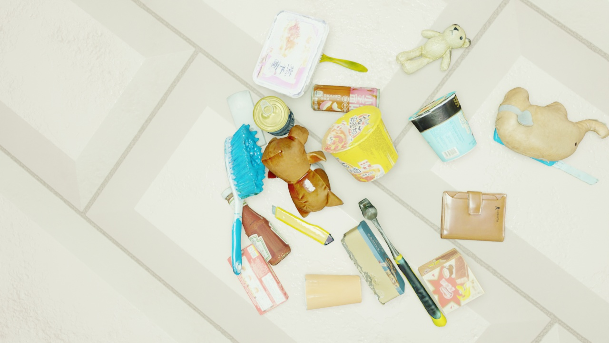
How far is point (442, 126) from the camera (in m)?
0.86
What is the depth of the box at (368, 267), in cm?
94.4
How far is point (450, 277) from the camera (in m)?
0.89
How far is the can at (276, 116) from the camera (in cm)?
95.4
